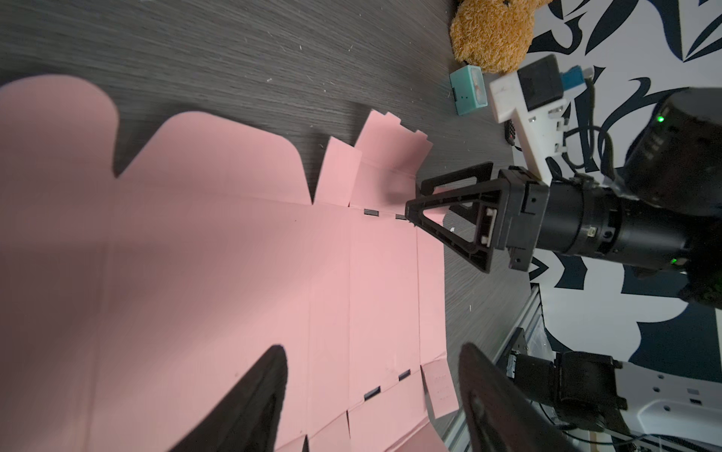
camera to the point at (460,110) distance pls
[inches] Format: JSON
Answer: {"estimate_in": 15.5}
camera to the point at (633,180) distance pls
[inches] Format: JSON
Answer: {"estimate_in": 6.8}
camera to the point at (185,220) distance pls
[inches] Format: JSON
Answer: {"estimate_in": 5.2}
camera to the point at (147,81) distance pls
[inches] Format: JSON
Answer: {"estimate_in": 4.9}
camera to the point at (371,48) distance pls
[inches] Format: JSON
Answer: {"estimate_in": 10.1}
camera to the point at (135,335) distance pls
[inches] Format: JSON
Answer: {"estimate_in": 4.5}
